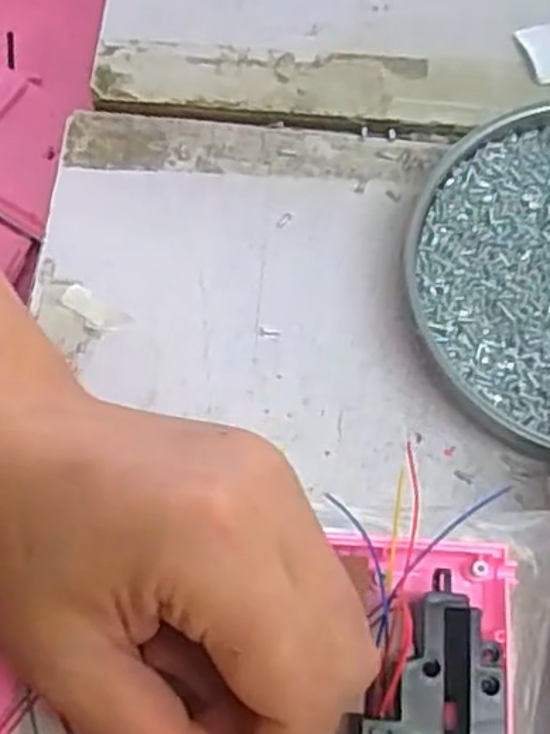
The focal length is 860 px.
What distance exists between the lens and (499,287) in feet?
1.033

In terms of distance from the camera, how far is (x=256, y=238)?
33.6 cm

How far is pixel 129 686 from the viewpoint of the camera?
187 millimetres

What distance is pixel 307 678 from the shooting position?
0.569 ft

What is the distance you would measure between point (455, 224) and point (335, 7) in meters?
0.115

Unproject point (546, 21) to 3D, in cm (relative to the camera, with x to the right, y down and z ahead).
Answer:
(11.2, -14.0, 36.2)

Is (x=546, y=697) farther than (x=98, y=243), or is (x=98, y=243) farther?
(x=98, y=243)

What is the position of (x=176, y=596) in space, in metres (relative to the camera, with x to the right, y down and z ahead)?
(-0.020, 0.047, 0.174)

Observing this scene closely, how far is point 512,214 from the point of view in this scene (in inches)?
12.64

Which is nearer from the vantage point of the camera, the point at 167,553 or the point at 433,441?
the point at 167,553

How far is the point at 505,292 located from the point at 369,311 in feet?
0.163

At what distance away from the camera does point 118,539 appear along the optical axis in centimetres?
17.8

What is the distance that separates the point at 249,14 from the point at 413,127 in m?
0.084

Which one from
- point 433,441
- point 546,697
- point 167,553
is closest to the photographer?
point 167,553

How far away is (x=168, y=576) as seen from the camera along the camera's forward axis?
0.174m

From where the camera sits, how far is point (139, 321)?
32.4cm

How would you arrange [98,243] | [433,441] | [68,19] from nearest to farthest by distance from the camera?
[433,441]
[98,243]
[68,19]

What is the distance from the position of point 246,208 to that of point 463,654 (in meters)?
0.190

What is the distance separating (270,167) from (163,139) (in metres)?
0.045

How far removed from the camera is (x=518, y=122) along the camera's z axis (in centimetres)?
32.6

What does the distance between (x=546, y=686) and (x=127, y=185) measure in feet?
0.790

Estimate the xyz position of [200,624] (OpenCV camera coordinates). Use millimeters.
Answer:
(-15, 53, 173)
